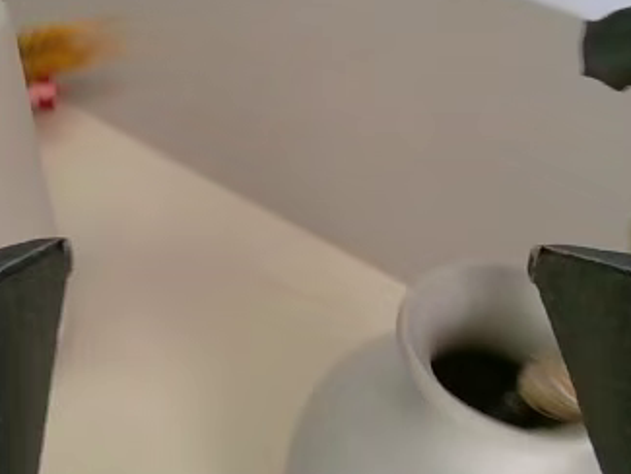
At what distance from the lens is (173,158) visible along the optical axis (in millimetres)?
426

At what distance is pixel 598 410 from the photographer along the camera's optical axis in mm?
94

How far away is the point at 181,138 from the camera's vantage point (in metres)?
0.443

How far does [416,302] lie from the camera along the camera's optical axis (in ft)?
0.538

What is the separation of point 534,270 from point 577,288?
0.047 feet

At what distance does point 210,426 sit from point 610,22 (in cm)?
20.7

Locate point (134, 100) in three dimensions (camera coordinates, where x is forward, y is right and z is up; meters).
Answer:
(0.464, -0.112, 0.085)

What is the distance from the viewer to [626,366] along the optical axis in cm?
8.7

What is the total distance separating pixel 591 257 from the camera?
0.096 meters

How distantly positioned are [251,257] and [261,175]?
0.070m

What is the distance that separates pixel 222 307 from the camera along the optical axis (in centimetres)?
34.7

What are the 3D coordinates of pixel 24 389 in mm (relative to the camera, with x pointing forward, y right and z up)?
(82, -32, -17)

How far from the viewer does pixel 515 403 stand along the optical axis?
0.539 ft

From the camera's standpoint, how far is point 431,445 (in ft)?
0.508

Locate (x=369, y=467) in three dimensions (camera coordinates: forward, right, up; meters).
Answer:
(0.164, 0.011, -0.047)

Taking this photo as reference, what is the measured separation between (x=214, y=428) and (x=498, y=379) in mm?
154

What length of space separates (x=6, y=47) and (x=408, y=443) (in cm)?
16.1
